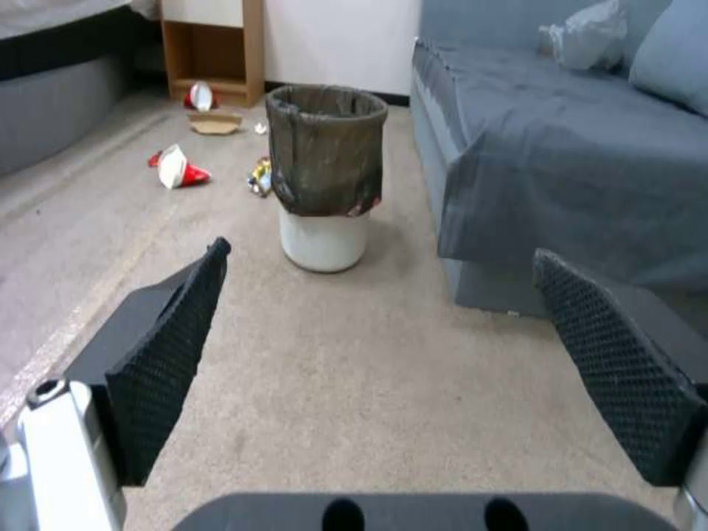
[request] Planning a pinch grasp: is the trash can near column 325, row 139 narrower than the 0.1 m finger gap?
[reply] No
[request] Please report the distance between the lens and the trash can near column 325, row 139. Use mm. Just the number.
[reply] 666
